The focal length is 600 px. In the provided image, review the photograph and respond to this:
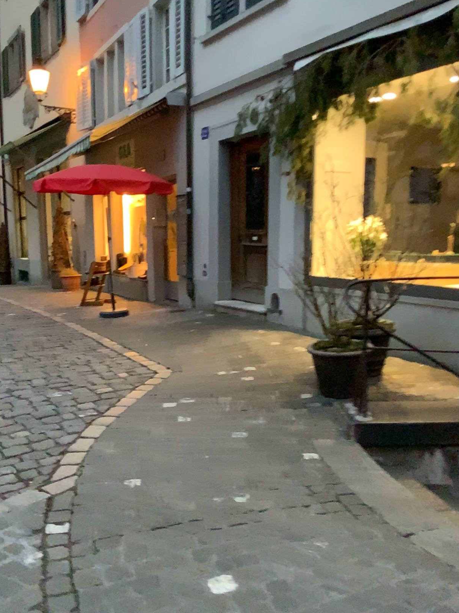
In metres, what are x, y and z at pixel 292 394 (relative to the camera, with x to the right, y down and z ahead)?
(0.49, 0.69, 4.71)

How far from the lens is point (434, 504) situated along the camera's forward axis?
2979 millimetres

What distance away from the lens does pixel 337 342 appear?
429 centimetres

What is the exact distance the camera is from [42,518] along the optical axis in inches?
108

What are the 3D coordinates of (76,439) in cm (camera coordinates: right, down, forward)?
(-96, 84, 374)

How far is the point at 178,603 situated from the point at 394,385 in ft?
9.61

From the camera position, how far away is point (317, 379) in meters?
4.57

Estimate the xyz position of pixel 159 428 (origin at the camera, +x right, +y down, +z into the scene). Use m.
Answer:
(-0.46, 0.80, 3.93)

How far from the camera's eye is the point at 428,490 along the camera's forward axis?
3.64 metres

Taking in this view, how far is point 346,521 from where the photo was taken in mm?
2672

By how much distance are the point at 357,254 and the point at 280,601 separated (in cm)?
308

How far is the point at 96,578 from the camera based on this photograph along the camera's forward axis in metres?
2.27

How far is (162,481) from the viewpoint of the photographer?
3110mm

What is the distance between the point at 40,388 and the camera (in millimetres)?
4884

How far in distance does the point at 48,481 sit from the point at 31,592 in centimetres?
99

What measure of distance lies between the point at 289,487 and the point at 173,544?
76 cm

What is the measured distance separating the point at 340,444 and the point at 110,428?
1.49 metres

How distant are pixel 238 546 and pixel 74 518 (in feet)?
2.62
